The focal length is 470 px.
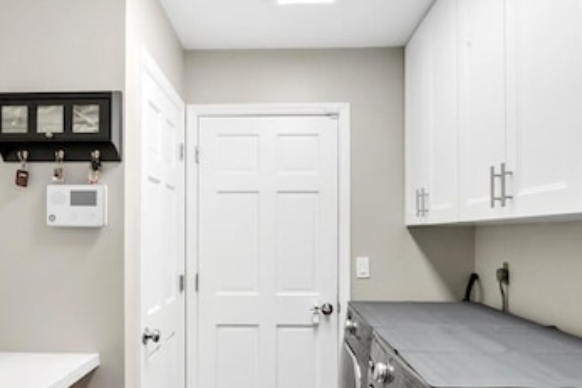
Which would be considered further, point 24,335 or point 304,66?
point 304,66

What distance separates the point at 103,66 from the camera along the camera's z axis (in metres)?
1.71

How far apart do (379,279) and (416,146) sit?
0.77 meters

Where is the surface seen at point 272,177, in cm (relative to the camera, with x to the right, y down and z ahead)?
(-11, -9, 277)

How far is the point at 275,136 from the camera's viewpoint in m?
2.79

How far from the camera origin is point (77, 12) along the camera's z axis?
5.66ft

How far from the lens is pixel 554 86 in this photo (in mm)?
1334

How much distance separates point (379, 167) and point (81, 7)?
5.70ft

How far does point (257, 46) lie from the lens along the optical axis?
277 cm

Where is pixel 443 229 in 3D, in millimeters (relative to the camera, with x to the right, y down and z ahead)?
(862, 210, 2745)

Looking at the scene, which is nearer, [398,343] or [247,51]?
[398,343]

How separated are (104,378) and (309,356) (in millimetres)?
1336

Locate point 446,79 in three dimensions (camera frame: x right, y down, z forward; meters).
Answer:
(0.67, -0.49, 2.14)

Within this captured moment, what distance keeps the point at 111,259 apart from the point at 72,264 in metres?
0.14

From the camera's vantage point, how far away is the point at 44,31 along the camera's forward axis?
1722 mm

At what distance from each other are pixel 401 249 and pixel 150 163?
150 centimetres

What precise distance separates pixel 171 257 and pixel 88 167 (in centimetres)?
86

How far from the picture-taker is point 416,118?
2.57 meters

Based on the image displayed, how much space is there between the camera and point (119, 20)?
5.65 ft

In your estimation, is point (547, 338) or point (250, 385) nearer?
point (547, 338)

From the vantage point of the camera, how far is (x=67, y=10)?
5.66 feet
